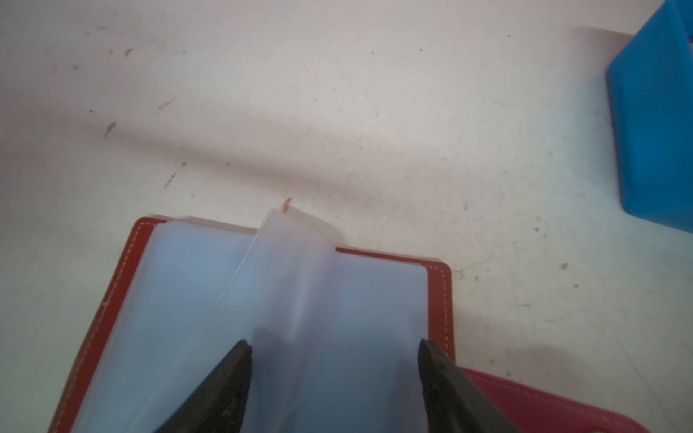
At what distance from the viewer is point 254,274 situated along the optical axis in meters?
0.114

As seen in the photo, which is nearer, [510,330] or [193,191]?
[510,330]

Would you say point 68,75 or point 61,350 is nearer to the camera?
point 61,350

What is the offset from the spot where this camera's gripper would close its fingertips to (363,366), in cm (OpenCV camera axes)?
(1.5, 1.0, 0.9)

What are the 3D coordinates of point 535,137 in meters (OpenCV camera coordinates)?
(0.126, -0.045, 0.149)

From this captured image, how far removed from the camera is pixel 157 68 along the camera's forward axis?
0.167 meters

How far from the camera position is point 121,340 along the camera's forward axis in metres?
0.108

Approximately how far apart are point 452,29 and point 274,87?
141 millimetres

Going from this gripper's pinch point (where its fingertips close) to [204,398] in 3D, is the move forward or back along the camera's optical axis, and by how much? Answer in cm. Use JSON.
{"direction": "back", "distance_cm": 2.9}

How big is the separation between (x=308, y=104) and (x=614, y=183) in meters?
0.184

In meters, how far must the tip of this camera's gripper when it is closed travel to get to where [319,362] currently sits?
0.013

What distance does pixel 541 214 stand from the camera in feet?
0.430

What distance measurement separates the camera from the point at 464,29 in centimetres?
18.4

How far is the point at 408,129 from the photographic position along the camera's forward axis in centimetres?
15.0

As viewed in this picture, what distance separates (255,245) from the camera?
0.390 feet

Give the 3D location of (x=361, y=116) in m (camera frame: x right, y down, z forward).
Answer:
(0.018, -0.059, 0.153)

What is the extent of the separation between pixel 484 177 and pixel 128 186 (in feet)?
0.660

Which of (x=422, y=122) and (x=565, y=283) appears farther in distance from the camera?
(x=422, y=122)

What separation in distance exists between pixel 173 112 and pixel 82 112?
0.189 ft

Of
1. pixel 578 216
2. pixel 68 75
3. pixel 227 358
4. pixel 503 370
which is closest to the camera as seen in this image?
pixel 227 358

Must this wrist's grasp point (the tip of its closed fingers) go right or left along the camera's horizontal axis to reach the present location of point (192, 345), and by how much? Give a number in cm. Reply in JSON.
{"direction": "left", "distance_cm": 6.0}

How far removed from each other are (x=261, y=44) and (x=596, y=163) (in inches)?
8.93

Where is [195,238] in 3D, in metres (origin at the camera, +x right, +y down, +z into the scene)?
(-0.069, 0.011, 0.122)

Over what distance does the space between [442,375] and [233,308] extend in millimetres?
86

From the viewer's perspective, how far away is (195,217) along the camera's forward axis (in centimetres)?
12.9

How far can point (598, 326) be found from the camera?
11.2 centimetres

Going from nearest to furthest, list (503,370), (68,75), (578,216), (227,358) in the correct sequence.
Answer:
(227,358), (503,370), (578,216), (68,75)
